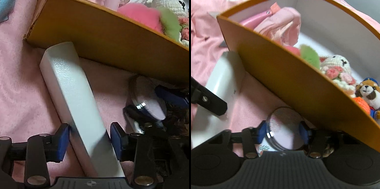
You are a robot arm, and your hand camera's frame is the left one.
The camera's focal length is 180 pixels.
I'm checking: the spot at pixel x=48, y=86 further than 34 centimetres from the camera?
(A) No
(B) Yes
(A)

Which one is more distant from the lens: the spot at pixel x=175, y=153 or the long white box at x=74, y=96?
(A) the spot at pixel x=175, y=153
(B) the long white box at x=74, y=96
(B)

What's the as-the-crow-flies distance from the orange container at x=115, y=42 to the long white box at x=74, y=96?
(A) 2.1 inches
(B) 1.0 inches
(A)

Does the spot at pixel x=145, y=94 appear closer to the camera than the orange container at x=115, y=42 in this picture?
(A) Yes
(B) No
(B)

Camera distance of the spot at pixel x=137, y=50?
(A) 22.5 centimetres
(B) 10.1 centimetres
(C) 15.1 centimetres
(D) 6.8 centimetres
(C)

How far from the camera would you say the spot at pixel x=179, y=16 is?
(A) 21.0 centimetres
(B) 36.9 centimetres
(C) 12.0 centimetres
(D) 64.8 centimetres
(A)

